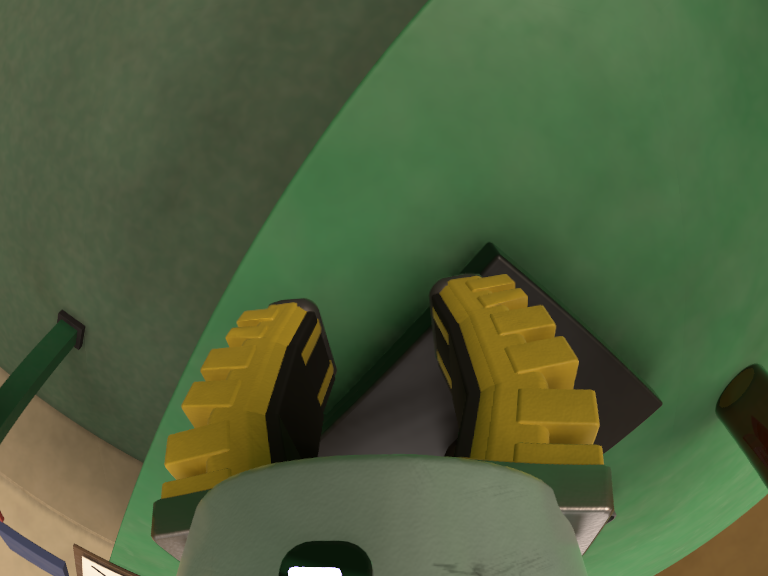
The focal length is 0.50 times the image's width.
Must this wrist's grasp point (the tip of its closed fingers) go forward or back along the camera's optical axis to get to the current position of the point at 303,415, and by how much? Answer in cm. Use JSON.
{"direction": "back", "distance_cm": 2.2}

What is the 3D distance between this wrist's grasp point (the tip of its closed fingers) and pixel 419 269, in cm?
6.4

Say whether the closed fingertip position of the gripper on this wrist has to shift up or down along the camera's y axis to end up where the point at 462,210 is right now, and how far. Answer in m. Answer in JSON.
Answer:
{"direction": "up", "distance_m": 0.052}

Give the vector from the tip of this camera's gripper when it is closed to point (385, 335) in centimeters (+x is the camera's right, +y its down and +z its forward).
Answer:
(0.2, 0.5, 7.3)

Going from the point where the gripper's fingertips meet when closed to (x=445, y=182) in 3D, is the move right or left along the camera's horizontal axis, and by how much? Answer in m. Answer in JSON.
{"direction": "right", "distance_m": 0.027}

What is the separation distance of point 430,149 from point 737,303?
0.252m

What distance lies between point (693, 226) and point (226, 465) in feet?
0.782

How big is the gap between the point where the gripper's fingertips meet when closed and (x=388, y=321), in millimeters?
69

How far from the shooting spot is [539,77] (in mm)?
131

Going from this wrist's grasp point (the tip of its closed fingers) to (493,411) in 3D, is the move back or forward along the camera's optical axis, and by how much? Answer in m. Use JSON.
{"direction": "back", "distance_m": 0.049}

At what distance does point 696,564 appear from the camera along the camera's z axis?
2912 mm

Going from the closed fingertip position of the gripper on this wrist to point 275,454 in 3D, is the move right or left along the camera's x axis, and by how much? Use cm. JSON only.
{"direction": "left", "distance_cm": 2.0}

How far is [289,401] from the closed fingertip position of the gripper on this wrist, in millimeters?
38

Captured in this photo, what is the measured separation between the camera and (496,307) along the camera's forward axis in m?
0.096

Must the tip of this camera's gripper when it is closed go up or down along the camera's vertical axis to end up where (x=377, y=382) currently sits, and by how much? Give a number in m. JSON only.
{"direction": "down", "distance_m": 0.025}

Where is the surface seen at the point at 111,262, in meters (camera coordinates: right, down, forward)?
(-0.917, -0.086, 1.062)

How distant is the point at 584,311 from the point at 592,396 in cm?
14.2

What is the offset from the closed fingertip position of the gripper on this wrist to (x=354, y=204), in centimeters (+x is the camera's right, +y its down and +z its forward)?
(-1.1, -5.3, 3.9)

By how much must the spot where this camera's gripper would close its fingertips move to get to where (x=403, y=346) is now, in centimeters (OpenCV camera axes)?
(1.0, 0.8, 5.4)

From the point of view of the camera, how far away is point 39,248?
39.83 inches
